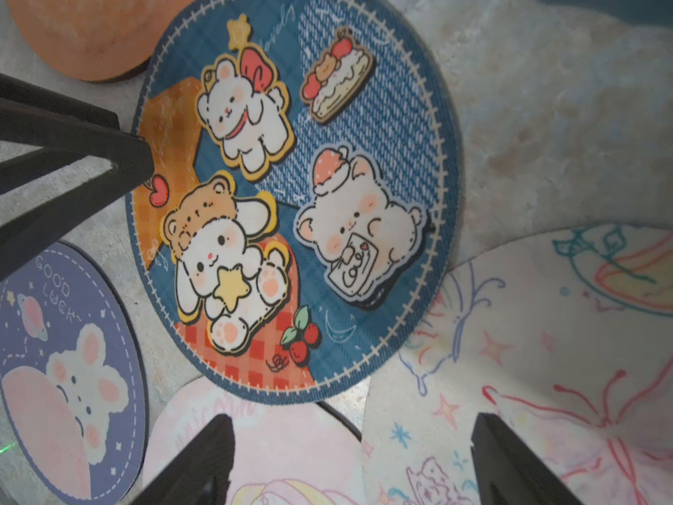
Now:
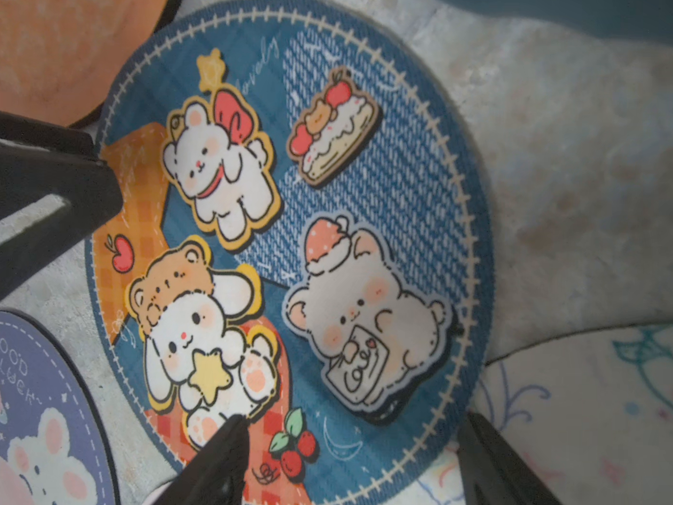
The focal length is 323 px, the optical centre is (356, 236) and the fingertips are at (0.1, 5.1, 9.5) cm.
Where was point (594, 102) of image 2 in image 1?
[548, 58]
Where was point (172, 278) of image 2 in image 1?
[201, 208]
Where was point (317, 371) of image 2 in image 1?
[321, 273]
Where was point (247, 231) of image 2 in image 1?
[266, 163]
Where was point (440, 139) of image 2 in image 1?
[420, 80]
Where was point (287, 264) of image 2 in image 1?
[298, 188]
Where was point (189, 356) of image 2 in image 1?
[214, 273]
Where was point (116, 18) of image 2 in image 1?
out of view
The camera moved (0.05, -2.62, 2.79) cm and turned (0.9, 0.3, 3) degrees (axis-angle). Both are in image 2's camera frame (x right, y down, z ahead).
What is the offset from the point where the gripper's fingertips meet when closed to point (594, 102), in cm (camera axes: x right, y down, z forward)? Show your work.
In image 1: (548, 58)
Lens distortion: small
With the camera's turn undone = (548, 58) rotated by (-0.9, -0.3, -3) degrees = (535, 55)
Shift in x = 535 - 594 = -59 px
Pixels from centre = 535 - 356 = 179 px
Depth = (focal length * move right - pixels from centre * move ahead) / shift = (323 * 0.05 - 179 * 2.79) / (-59) = (16.15 - 499.41) / (-59) = -483.26 / (-59) = 8.2 cm
Right of the camera: about 6.0 cm
Down from the camera: about -3.2 cm
Offset = (right, down, depth) - fingertips = (6.0, -3.2, 8.2) - (0.1, 5.1, 9.5) = (5.9, -8.3, -1.3) cm
Between the fingers? no
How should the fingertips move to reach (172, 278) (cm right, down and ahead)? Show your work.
In image 1: (201, 208)
Lens distortion: small, but non-square pixels can throw off triangulation
Estimated depth: about 14.1 cm
Right of the camera = (x - centre x) * depth / focal length = (172 - 356) * 14.1 / 323 = -8.0 cm
Down from the camera = (y - centre y) * depth / focal length = (278 - 236) * 14.1 / 323 = 1.8 cm
Offset = (right, down, depth) - fingertips = (-8.0, 1.8, 14.1) - (0.1, 5.1, 9.5) = (-8.1, -3.3, 4.6) cm
Between the fingers? no
